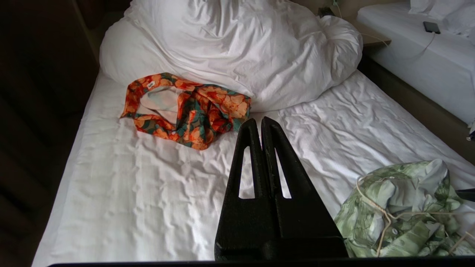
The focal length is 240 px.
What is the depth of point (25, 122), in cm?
132.4
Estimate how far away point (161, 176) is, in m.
0.67
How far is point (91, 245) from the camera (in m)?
0.54
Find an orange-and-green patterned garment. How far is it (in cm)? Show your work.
Position in the image: (213, 106)
Opposite edges: (175, 141), (194, 82)
Apparent span = sqrt((194 - 175)^2 + (141 - 82)^2) = 62 px
True span: about 20.8 cm
Depth = focal length * true span / apparent span = 240 * 20.8 / 62 = 80.5 cm
